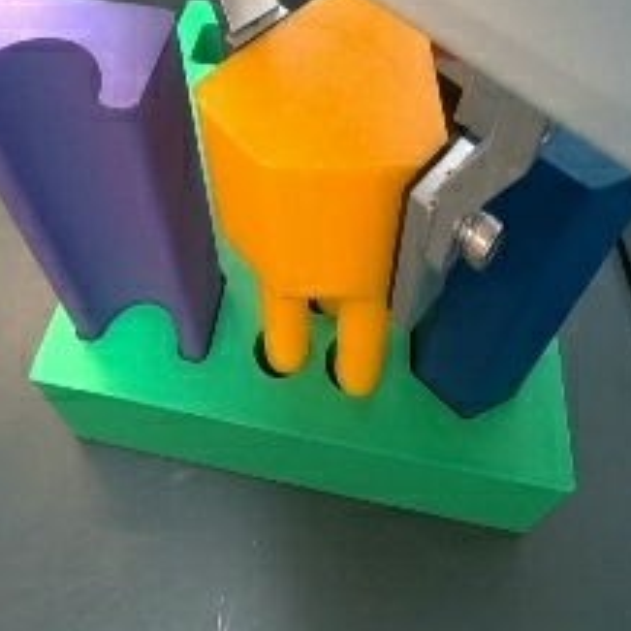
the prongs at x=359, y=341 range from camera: 16.9 cm
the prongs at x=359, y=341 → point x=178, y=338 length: 7.6 cm
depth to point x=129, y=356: 19.8 cm
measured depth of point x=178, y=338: 18.9 cm
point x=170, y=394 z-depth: 19.1 cm
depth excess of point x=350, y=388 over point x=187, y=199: 2.8 cm
